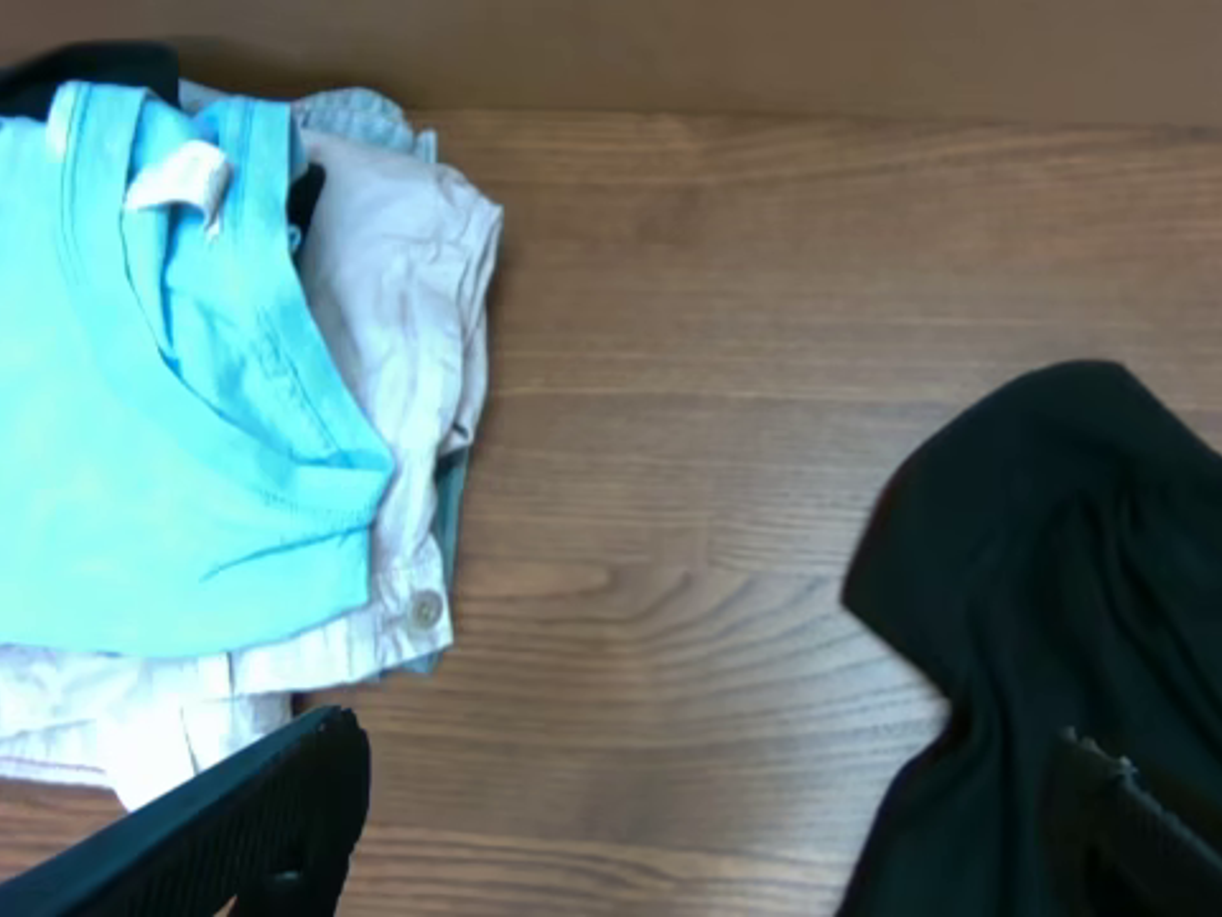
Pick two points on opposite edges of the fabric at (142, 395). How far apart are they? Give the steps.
Actual size ≈ 19.8 cm
Opposite edges: (142, 92), (142, 653)
Apparent size = 653 − 92 = 561 px
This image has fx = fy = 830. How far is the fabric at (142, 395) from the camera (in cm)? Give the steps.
Depth = focal length × actual size ÷ apparent size = 830 × 19.8 ÷ 561 = 29.3 cm
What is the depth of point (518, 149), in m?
0.46
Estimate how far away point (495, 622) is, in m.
0.39
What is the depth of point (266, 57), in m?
0.42
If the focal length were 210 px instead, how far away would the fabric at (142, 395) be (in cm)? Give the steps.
Depth = focal length × actual size ÷ apparent size = 210 × 19.8 ÷ 561 = 7.4 cm
